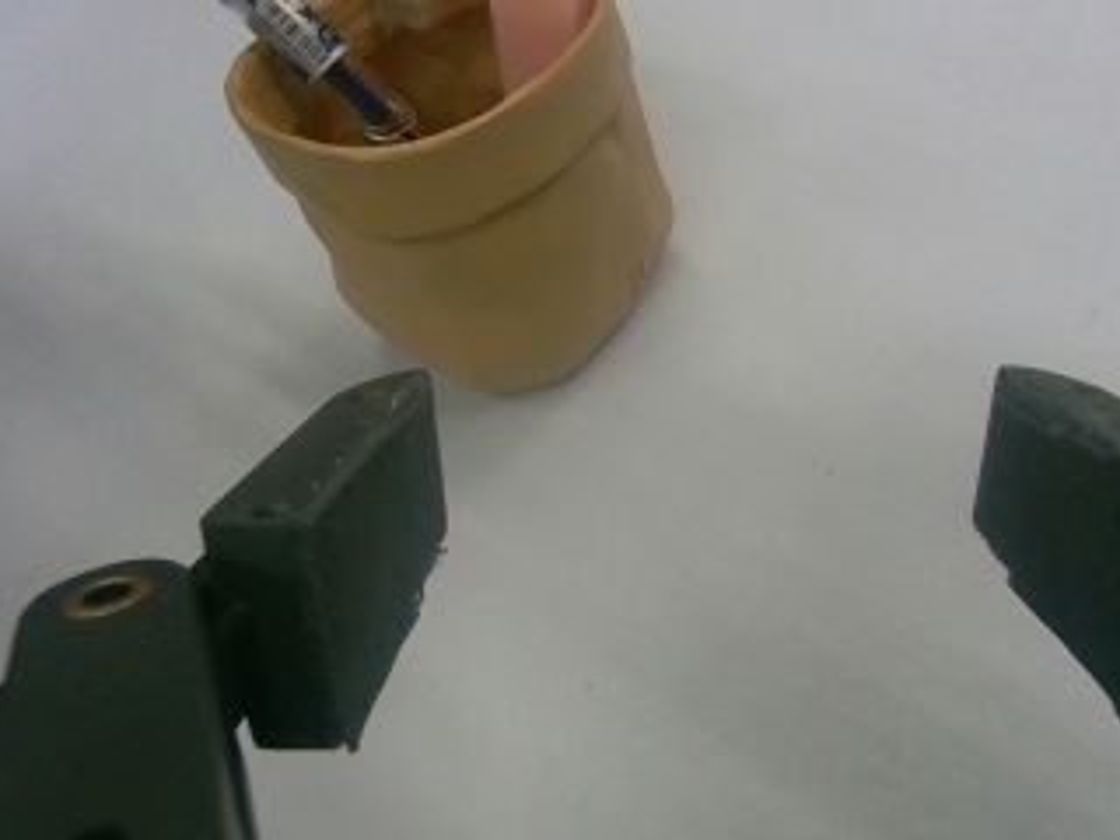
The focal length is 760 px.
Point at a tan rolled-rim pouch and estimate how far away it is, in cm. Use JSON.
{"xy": [491, 225], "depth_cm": 14.5}
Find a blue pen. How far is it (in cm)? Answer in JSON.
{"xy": [320, 64], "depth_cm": 14.8}
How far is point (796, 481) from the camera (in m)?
0.171
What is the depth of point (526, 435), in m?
0.185
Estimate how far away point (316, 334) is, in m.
0.209
